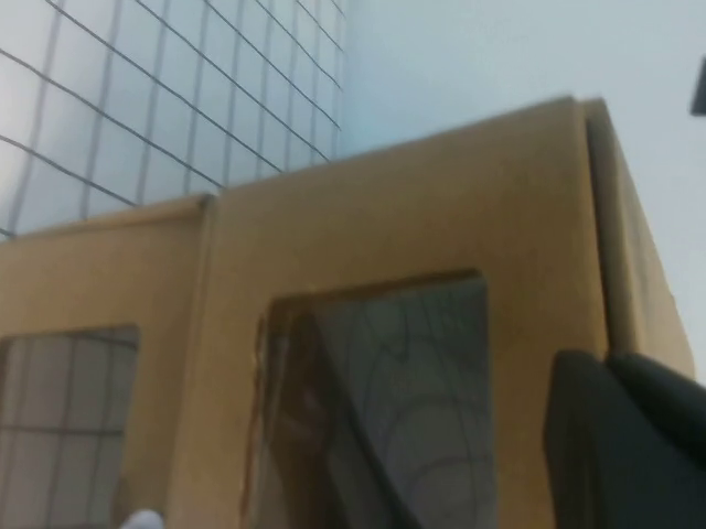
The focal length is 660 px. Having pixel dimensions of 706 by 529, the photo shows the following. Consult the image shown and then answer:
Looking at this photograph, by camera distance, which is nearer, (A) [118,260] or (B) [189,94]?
(A) [118,260]

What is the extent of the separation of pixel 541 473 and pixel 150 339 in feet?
0.489

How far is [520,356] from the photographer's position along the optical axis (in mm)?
170

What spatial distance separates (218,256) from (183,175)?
0.789 ft

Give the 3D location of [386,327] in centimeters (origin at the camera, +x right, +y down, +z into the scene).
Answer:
(1.2, 1.6, 19.3)

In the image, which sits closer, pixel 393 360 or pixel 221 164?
pixel 393 360

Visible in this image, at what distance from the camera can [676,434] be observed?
0.067 m

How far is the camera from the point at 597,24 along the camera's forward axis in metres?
0.589

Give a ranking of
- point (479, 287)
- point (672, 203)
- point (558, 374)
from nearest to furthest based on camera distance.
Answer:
point (558, 374) < point (479, 287) < point (672, 203)

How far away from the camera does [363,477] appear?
183mm

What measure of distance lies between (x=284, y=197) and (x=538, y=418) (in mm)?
114

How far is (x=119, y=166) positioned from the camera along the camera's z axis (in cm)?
41.1

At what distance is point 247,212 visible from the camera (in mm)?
238

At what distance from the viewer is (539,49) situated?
0.611 meters

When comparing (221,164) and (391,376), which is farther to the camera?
(221,164)

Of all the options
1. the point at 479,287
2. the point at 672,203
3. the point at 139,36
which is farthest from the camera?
the point at 672,203

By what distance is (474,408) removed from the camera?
17.2 centimetres

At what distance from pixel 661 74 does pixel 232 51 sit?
1.143 feet

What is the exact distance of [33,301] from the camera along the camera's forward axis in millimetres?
290

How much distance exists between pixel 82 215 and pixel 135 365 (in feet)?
0.542

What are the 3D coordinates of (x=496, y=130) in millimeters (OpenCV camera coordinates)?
(45, -42, 197)

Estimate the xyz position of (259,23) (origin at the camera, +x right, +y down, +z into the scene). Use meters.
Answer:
(-0.073, -0.216, 0.581)

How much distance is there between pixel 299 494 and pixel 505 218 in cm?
9.8
